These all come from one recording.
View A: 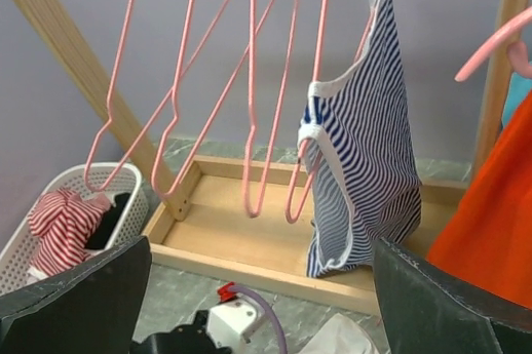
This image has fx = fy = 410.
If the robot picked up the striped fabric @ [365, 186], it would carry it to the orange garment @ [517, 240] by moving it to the right in the frame.
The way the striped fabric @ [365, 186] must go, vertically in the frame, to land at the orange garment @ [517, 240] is down.
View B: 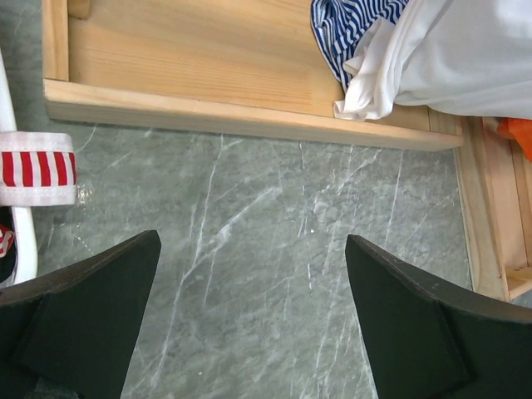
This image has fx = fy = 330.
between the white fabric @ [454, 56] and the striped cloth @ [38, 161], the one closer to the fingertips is the striped cloth.
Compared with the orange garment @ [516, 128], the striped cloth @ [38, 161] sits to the left in the photo.
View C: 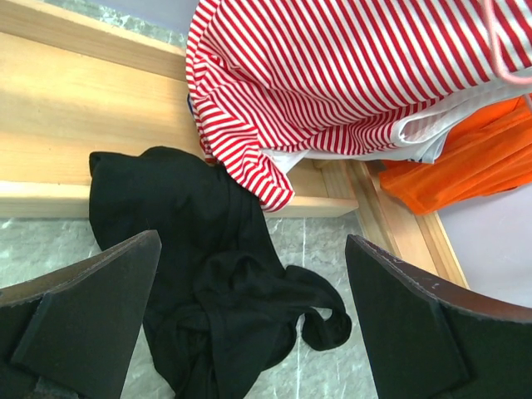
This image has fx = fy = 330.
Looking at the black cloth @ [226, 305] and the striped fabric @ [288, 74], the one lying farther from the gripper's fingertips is the striped fabric.
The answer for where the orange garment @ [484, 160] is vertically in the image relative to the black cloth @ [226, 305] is up.
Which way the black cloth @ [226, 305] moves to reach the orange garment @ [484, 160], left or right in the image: right.
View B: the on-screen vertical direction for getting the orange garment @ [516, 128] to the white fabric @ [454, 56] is up
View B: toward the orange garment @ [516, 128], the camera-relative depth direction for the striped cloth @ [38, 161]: farther
